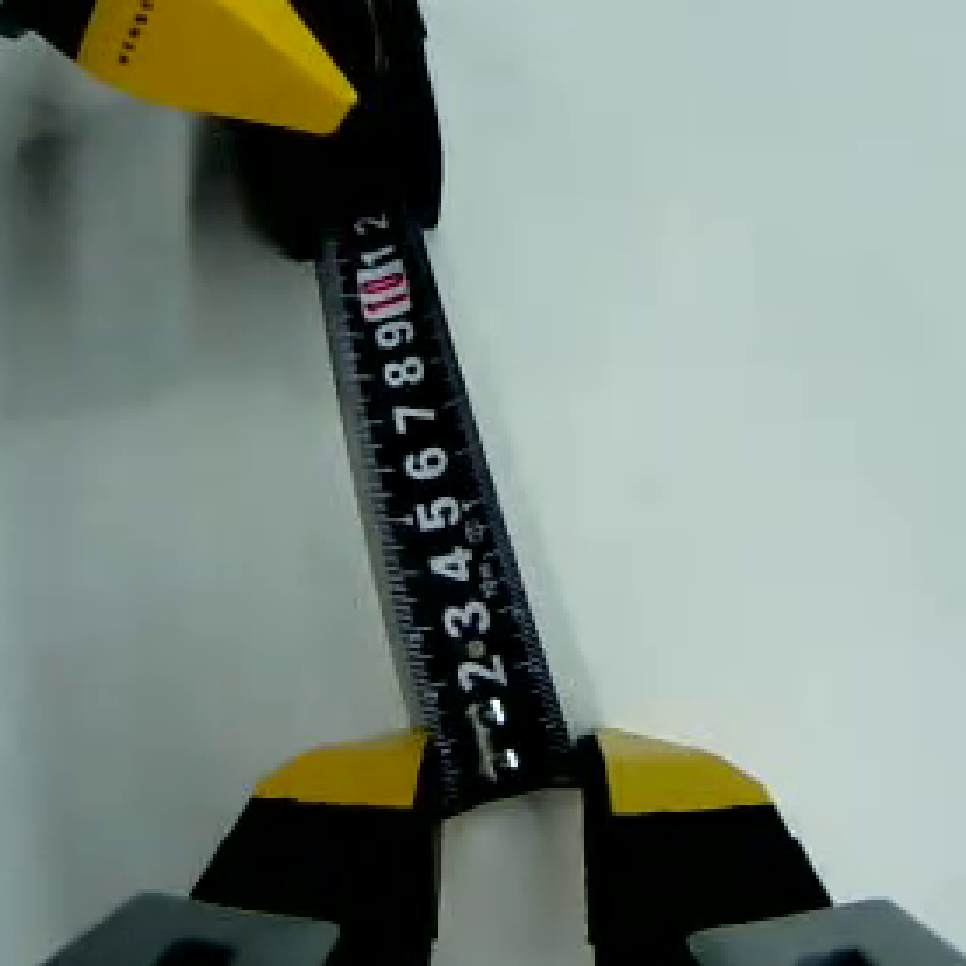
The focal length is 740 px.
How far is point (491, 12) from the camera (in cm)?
20.9
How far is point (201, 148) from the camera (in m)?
0.194
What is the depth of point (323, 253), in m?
0.161
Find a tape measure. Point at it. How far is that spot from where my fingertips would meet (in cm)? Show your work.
Where the fingertips would meet: at (517, 727), depth ≈ 12.5 cm
Tape measure: at (460, 628), depth ≈ 12.3 cm
Forward = object depth - fingertip depth = 12.3 - 12.5 = -0.2 cm
Right of the fingertips ≈ -1.0 cm
Down from the fingertips ≈ -2.0 cm
Total distance = √(forward² + right² + down²) = √((-0.2)² + (-1.0)² + (-2.0)²) = 2.2 cm
